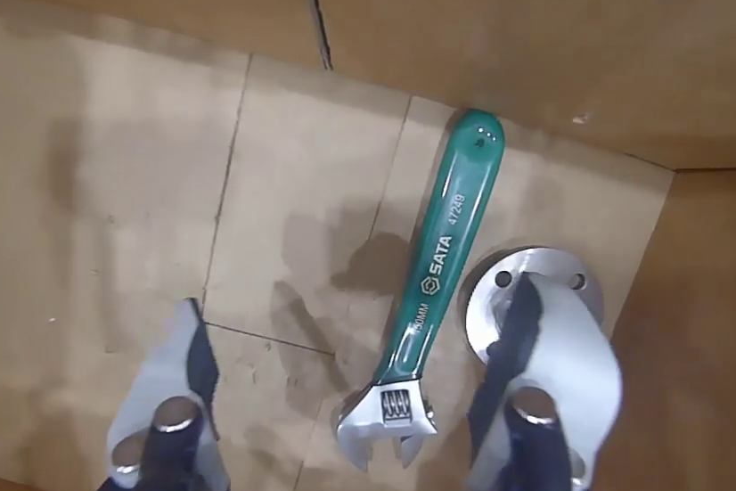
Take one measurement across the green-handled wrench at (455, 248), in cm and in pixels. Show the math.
Physical size ~ 13.5 cm
Opposite edges: (382, 438), (502, 126)
Apparent size = sqrt((502 - 382)**2 + (438 - 126)**2) = 334 px
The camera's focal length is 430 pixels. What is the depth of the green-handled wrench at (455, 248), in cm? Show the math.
Distance from the camera = focal length * physical size / apparent size = 430 * 13.5 / 334 = 17.4 cm
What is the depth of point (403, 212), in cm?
17.2
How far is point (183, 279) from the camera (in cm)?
18.0
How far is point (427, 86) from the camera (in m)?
0.144
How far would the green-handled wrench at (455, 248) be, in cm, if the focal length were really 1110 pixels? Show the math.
Distance from the camera = focal length * physical size / apparent size = 1110 * 13.5 / 334 = 44.9 cm
